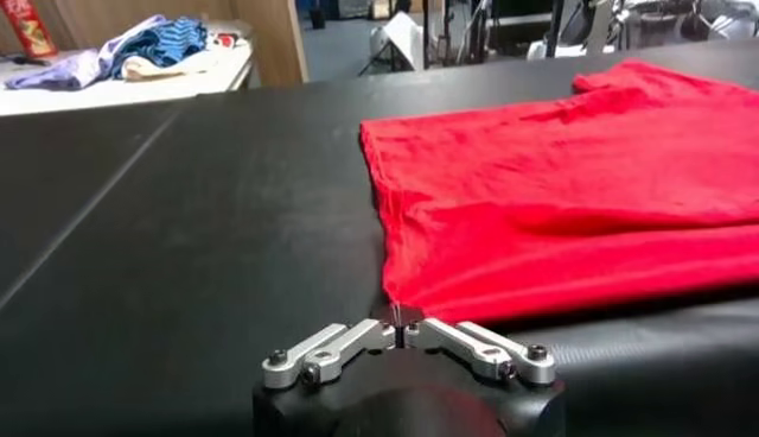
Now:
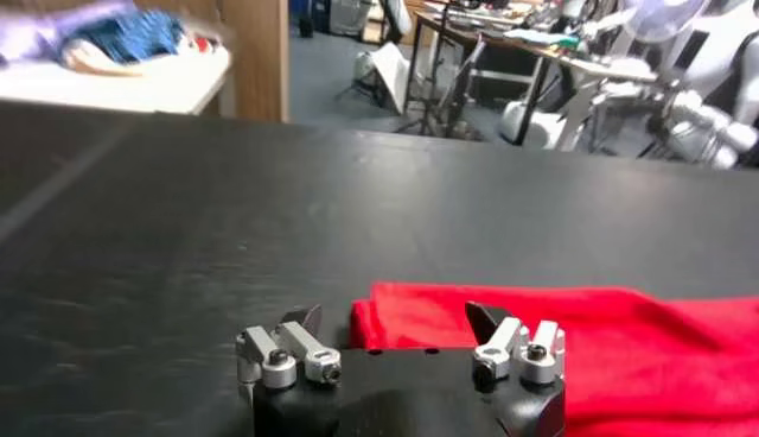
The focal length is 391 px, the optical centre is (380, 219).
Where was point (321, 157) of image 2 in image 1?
[340, 100]
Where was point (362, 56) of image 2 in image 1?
[375, 32]
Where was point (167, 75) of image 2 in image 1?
[202, 68]
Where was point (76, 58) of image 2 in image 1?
[130, 70]
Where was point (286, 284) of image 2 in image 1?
[323, 181]
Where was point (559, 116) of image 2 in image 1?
[583, 44]
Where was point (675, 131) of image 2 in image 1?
[712, 25]
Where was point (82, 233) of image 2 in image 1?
[167, 176]
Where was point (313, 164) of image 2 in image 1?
[334, 106]
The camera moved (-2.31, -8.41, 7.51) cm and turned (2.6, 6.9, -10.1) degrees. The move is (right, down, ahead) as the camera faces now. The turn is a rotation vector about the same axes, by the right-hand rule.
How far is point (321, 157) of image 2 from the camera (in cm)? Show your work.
In image 1: (340, 100)
Lens distortion: small
With the camera's turn undone = (340, 100) rotated by (-2.6, -6.9, 10.1) degrees = (313, 108)
Shift in y = 108 − 157 = -49 px
Pixels from centre = 108 − 219 = -111 px
Depth = (focal length × move down − pixels from centre × move ahead) ÷ shift = (391 × (-8.41) − (-111) × 7.51) ÷ (-49) = (-3288.31 − (-833.61)) ÷ (-49) = -2454.7 ÷ (-49) = 50.1 cm
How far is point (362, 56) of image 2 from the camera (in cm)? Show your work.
In image 1: (375, 32)
Lens distortion: small
With the camera's turn undone = (375, 32) rotated by (-2.6, -6.9, 10.1) degrees = (359, 51)
Shift in y = 51 − 56 = -5 px, too small to triangulate
Depth ≈ 365.6 cm
